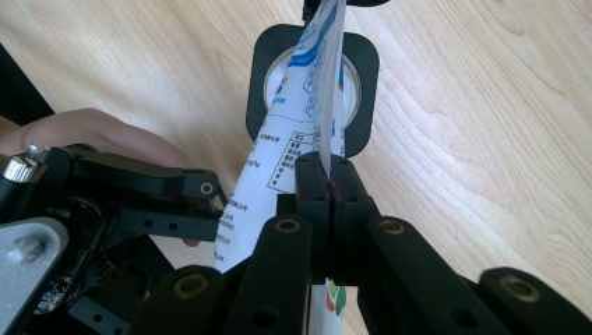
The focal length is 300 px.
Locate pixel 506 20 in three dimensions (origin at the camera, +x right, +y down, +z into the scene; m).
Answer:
(0.180, -0.126, 0.256)

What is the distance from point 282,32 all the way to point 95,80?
17.6cm

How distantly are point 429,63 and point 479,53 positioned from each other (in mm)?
44

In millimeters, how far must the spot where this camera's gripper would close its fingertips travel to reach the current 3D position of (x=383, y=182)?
162

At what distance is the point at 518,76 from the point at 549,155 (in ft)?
0.246

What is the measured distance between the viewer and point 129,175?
11.5cm

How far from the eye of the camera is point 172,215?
125 millimetres

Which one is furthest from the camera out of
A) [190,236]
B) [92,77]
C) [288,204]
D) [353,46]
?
[92,77]

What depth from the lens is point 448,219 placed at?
26.4 cm

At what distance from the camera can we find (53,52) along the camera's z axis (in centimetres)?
24.7

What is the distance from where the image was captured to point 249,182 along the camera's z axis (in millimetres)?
138

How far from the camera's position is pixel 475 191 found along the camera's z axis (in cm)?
26.3

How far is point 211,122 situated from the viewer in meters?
0.253

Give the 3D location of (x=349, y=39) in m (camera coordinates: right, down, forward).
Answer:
(0.031, -0.074, 0.173)

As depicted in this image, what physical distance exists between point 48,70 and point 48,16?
1.72 inches

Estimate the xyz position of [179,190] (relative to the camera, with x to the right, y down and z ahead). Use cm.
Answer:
(-4.7, 0.9, 12.4)

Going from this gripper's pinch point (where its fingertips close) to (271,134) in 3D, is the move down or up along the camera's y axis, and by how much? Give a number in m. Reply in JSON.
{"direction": "up", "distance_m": 0.024}

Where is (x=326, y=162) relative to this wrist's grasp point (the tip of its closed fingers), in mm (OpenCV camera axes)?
(2, -10, -5)

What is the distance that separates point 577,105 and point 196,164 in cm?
33.2

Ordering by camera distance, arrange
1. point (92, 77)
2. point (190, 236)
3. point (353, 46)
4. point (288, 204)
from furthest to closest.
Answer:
1. point (92, 77)
2. point (353, 46)
3. point (190, 236)
4. point (288, 204)

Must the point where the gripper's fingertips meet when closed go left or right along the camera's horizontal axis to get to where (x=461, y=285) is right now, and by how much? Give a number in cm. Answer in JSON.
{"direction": "right", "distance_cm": 2.1}

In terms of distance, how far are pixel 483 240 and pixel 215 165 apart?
243 millimetres

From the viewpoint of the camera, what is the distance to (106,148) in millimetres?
156

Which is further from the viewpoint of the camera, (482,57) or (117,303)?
(482,57)

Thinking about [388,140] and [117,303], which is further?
[388,140]

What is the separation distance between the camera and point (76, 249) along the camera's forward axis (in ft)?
0.372
